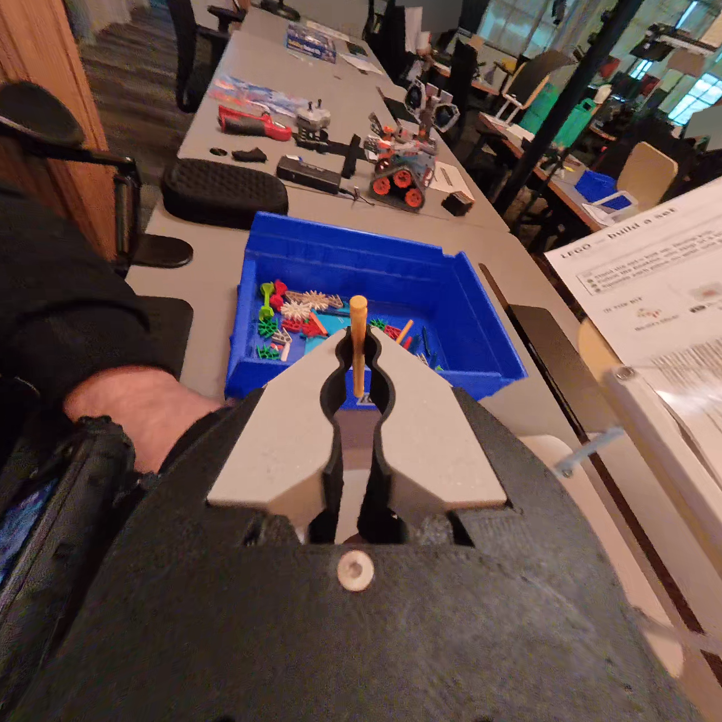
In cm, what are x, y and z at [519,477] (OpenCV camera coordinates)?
(3.5, 2.6, 6.9)

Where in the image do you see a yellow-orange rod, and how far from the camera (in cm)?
(358, 314), 11.2 cm

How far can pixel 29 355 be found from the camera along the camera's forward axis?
0.684 ft

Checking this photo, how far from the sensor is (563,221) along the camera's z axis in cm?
199.7

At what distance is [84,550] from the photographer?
0.403 ft

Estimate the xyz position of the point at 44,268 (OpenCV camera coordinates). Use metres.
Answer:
(-0.233, -0.069, 0.225)

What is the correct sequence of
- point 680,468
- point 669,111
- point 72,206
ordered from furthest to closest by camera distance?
point 669,111 > point 72,206 > point 680,468

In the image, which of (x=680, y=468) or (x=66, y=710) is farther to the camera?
(x=680, y=468)

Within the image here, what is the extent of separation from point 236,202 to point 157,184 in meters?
1.875

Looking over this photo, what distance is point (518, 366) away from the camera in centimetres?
32.4

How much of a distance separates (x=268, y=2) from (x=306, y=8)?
4.564 meters

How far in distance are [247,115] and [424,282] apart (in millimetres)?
611

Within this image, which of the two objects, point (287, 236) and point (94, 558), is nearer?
point (94, 558)

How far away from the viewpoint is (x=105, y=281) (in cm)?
24.5

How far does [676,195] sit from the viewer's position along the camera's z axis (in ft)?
4.961

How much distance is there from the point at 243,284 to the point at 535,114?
3219mm

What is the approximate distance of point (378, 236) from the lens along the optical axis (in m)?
0.398

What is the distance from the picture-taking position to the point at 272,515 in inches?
2.46
